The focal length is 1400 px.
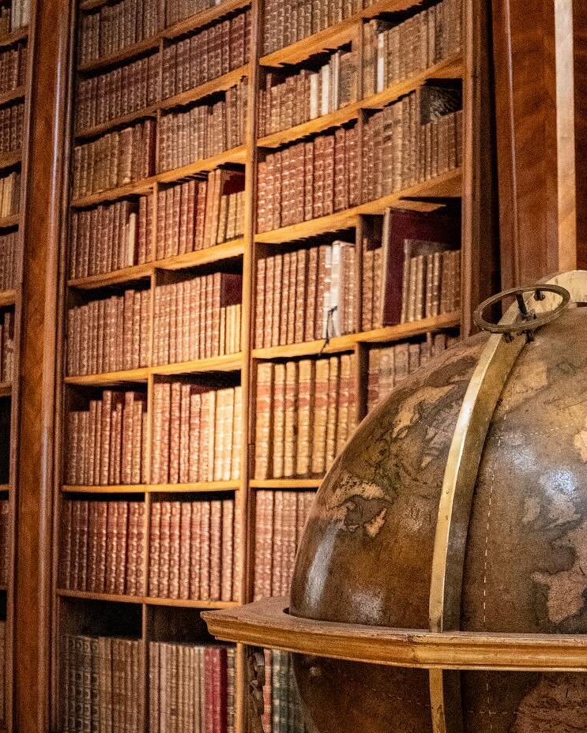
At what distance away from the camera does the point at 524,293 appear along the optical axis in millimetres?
1938

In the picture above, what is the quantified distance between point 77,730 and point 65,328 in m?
1.54

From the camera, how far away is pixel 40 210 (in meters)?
5.61

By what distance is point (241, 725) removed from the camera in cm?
443

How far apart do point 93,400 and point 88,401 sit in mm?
137

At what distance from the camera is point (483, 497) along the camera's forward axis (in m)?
1.60

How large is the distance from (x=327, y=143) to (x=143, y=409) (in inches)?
52.4

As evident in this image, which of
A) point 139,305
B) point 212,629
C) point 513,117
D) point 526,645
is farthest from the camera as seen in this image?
point 139,305

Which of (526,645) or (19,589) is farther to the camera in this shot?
(19,589)

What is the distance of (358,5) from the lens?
14.1 feet

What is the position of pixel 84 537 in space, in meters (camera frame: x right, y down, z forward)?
(-0.79, 0.65, 5.33)

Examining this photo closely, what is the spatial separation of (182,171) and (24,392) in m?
1.16

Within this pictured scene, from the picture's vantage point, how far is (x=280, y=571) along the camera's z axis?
4.31m

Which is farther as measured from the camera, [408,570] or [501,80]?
[501,80]

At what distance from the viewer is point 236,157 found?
4.81 metres

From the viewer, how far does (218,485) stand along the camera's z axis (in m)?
4.64

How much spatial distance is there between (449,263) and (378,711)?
225 centimetres

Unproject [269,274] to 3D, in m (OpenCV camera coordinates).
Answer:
(-0.07, -0.29, 4.52)

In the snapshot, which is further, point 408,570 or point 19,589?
point 19,589

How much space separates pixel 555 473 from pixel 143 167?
387 cm

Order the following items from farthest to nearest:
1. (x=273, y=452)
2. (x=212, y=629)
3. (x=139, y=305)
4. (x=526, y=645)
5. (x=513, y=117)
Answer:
1. (x=139, y=305)
2. (x=273, y=452)
3. (x=513, y=117)
4. (x=212, y=629)
5. (x=526, y=645)

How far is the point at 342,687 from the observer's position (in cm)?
171

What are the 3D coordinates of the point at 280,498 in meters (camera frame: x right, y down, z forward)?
(-0.04, 0.41, 4.33)
